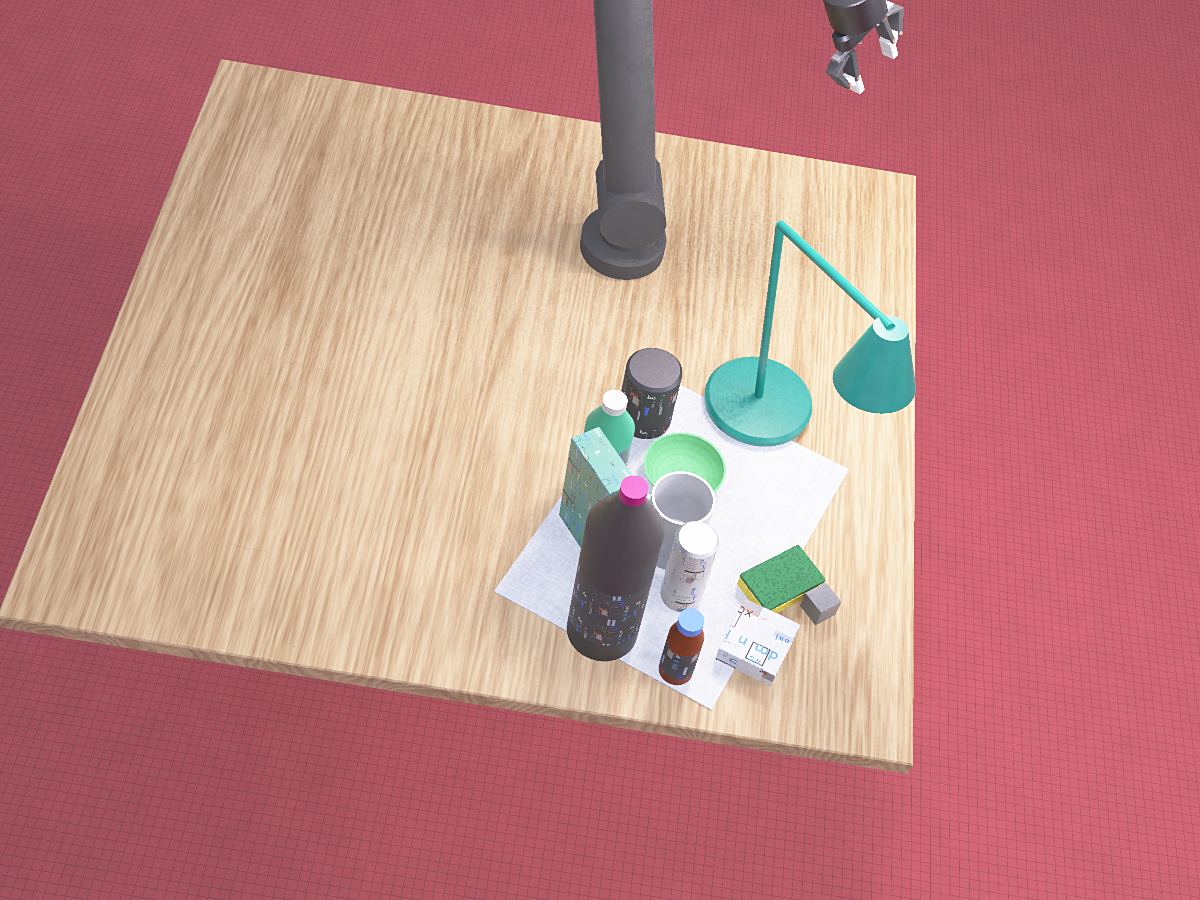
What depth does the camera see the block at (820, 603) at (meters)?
1.95
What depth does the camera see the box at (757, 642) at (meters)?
1.91
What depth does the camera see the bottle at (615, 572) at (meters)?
1.74
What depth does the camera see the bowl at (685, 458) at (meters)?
2.09
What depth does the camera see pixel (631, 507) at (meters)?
1.69
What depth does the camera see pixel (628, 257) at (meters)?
2.25
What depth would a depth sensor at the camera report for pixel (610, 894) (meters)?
2.38
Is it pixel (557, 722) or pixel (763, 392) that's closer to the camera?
pixel (763, 392)
